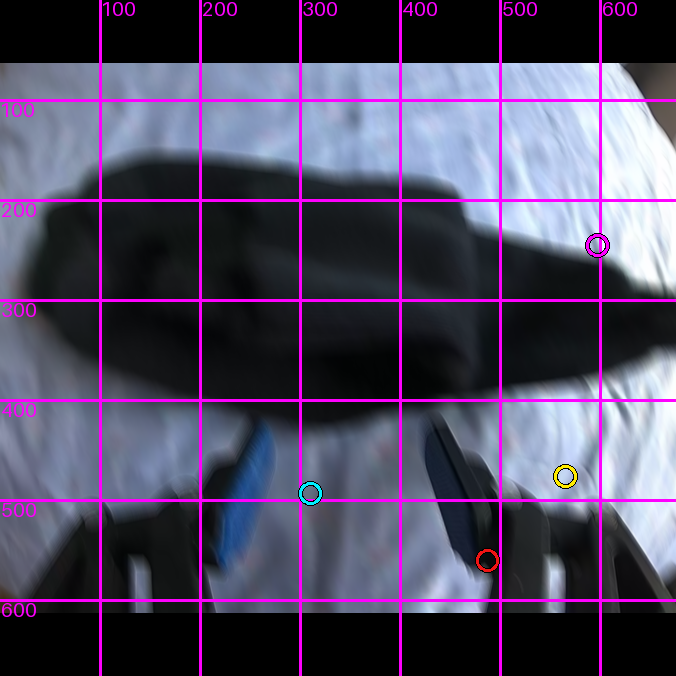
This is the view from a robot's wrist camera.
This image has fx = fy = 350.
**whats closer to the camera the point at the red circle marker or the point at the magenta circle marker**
The point at the red circle marker

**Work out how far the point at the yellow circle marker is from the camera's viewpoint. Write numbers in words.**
Two hundred forty-eight millimetres

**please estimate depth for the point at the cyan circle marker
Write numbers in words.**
Two hundred twenty-seven millimetres

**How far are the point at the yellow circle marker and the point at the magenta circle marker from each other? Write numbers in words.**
Two hundred forty-eight millimetres

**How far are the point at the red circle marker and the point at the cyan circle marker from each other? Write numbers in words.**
One hundred eighty-five millimetres

